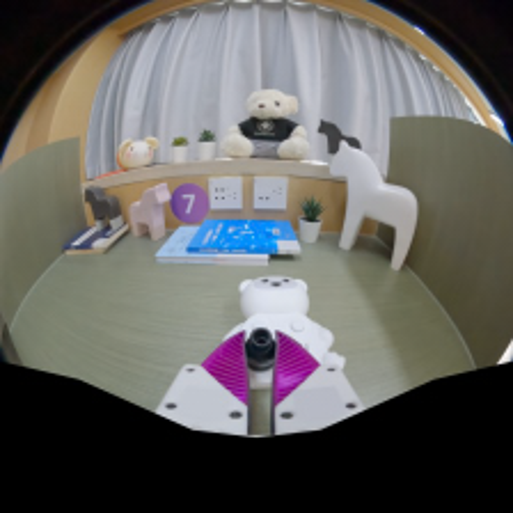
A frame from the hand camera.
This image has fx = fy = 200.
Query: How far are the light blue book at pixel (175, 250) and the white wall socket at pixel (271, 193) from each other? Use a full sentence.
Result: The light blue book at pixel (175, 250) and the white wall socket at pixel (271, 193) are 10.8 inches apart.
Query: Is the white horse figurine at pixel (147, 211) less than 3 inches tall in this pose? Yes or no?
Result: No.
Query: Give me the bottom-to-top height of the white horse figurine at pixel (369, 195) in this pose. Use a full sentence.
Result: As it sits, the white horse figurine at pixel (369, 195) is 9.1 inches tall.
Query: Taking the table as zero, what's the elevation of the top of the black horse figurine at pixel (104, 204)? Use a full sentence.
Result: The top of the black horse figurine at pixel (104, 204) is 6.5 inches above the table.
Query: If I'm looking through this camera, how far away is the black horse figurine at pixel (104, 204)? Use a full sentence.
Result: The range from the camera to the black horse figurine at pixel (104, 204) is 17.4 inches.
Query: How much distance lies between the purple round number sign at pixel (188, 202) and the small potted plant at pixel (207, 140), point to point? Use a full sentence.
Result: As the crow flies, the purple round number sign at pixel (188, 202) to the small potted plant at pixel (207, 140) is 8.0 inches.
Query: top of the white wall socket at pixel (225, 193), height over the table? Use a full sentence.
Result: Measured up from the table, the highest point of the white wall socket at pixel (225, 193) is at 5.6 inches.
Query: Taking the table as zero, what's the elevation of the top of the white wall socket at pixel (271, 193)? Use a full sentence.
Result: The top of the white wall socket at pixel (271, 193) is 5.7 inches above the table.
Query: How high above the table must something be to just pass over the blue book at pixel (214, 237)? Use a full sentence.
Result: Measured up from the table, the highest point of the blue book at pixel (214, 237) is at 1.3 inches.
